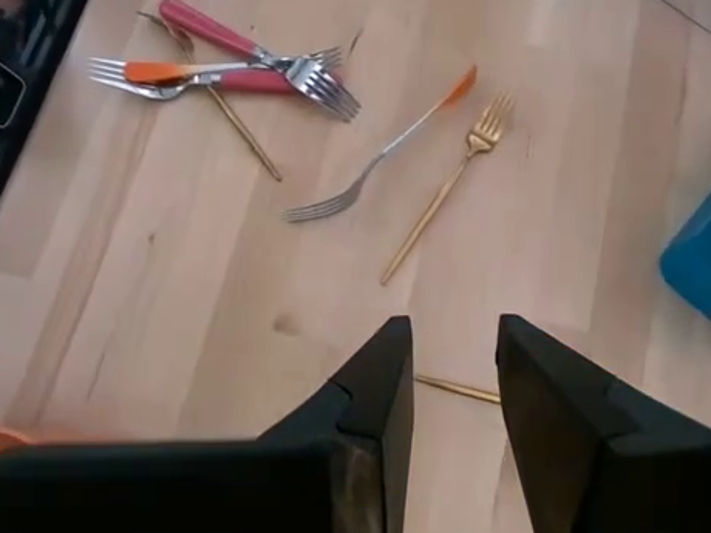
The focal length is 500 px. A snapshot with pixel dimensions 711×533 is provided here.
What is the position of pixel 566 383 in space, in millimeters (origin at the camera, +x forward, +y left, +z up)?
(71, -31, -17)

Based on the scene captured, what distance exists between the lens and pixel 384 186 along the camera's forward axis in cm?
40.3

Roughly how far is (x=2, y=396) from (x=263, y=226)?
221 mm

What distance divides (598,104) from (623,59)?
2.05 inches

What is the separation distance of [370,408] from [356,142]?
366 millimetres

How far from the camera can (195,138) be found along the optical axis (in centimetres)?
41.9

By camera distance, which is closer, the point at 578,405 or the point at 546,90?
the point at 578,405

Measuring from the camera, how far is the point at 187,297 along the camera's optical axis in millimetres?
392

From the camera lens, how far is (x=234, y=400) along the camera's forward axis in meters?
0.37

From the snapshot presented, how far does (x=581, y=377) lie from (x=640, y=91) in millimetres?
434

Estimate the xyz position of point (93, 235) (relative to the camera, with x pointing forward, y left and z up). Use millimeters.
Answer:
(405, 201, 24)

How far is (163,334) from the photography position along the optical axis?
1.268ft

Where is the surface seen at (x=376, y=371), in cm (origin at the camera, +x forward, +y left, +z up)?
(7.8, -0.3, -1.6)

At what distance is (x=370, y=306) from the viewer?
1.258ft

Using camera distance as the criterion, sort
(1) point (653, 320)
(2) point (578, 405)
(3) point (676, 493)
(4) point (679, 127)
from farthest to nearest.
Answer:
(4) point (679, 127), (1) point (653, 320), (2) point (578, 405), (3) point (676, 493)

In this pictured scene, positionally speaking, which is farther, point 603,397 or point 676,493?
point 603,397

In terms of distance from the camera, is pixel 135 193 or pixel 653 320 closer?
pixel 653 320

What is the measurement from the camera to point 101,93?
432 mm

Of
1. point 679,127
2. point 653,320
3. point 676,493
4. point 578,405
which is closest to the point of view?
point 676,493

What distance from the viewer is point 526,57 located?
1.384 feet

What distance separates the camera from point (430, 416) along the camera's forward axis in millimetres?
364

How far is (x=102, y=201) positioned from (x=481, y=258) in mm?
301

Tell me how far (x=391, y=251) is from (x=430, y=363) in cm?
9.1
